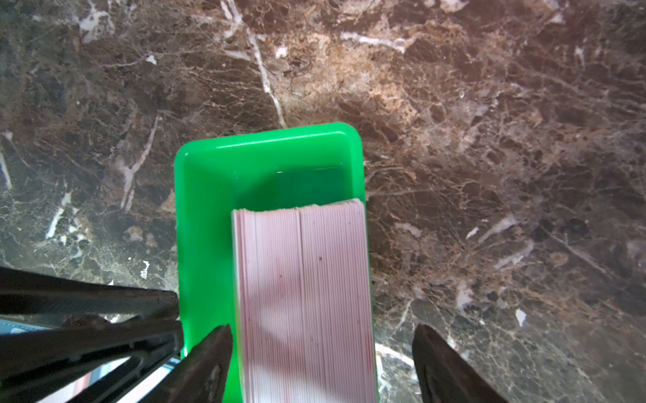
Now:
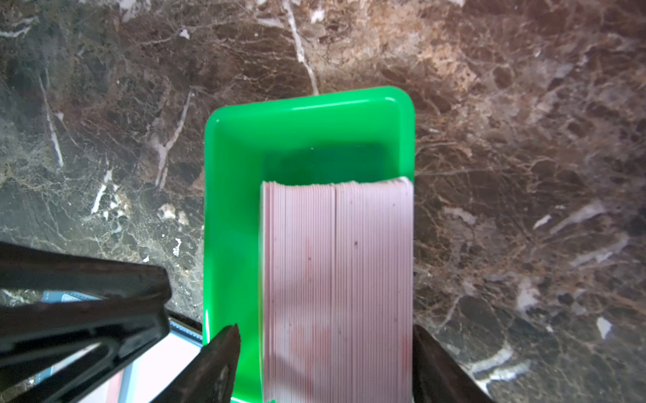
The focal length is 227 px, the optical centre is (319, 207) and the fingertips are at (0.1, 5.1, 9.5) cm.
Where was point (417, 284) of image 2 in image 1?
[376, 292]
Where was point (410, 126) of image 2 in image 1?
[360, 157]
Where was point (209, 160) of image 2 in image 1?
[179, 189]
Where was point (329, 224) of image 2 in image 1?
[296, 244]
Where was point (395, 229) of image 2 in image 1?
[352, 244]
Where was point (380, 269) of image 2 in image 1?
[342, 280]
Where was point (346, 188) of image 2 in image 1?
[309, 210]
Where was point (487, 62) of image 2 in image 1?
[424, 101]
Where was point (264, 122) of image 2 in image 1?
[231, 152]
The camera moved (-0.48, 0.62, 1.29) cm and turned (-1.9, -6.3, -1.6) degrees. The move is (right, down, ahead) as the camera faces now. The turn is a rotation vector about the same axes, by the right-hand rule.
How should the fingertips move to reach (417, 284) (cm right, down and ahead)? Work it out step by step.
Same point in image 1: (376, 292)
Lens distortion: small
Without the rotation = (376, 292) rotated by (1.9, 6.3, 1.6) degrees = (400, 288)
Parallax in x = 400 − 417 = -17 px
Pixels from centre = 400 − 319 = 81 px
Depth = (focal length × move right − pixels from centre × move ahead) / parallax = (227 × (-0.48) − 81 × 1.29) / (-17) = (-108.96 − 104.49) / (-17) = -213.45 / (-17) = 12.6 cm
Right of the camera ≈ 5.4 cm
Down from the camera ≈ 4.0 cm
From the fingertips = (right, down, depth) − fingertips = (5.4, 4.0, 12.6) − (0.1, 5.1, 9.5) = (5.3, -1.1, 3.1) cm
Between the fingers? no
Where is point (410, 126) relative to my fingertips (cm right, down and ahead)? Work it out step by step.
Same point in image 1: (360, 157)
Lens distortion: small
Without the rotation = (360, 157) rotated by (1.9, 6.3, 1.6) degrees = (388, 149)
Parallax in y = 149 − 126 = 23 px
Pixels from centre = 149 − 207 = -58 px
Depth = (focal length × move down − pixels from centre × move ahead) / parallax = (227 × 0.62 − (-58) × 1.29) / 23 = (140.74 − (-74.82)) / 23 = 215.56 / 23 = 9.4 cm
Right of the camera ≈ 3.8 cm
Down from the camera ≈ -3.1 cm
From the fingertips = (right, down, depth) − fingertips = (3.8, -3.1, 9.4) − (0.1, 5.1, 9.5) = (3.7, -8.2, -0.1) cm
Between the fingers? no
